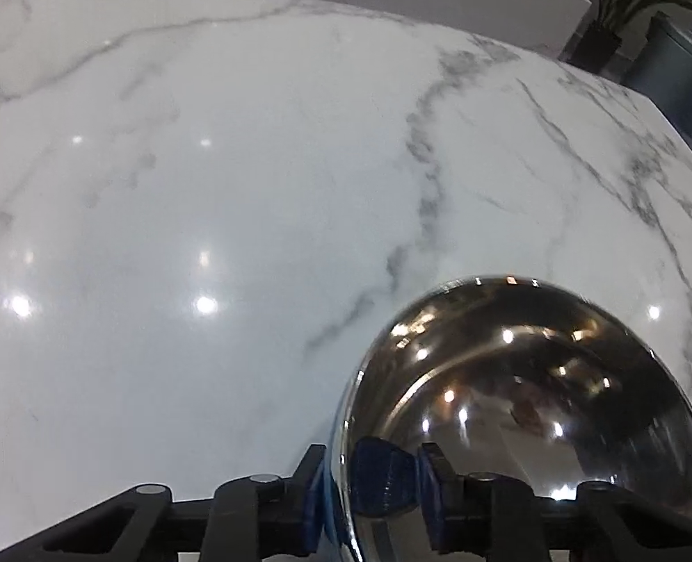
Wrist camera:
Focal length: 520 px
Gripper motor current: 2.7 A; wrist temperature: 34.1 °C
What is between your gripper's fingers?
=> The rim of a metal bowl
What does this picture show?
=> A black gripper holds the rim of a shiny metal bowl over a white marble-patterned surface with grey veins.
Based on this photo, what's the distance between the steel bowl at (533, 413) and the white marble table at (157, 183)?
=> roughly 0.192 m
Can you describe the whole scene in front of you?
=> A glossy white surface with grey veining fills most of the view and reflects several bright lights. At the lower right is a shiny metal bowl, with its edge between your black gripper fingers. Past the far edge of the surface, some dark objects are visible in the top right corner.
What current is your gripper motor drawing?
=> My gripper motor is drawing 2.7 A.
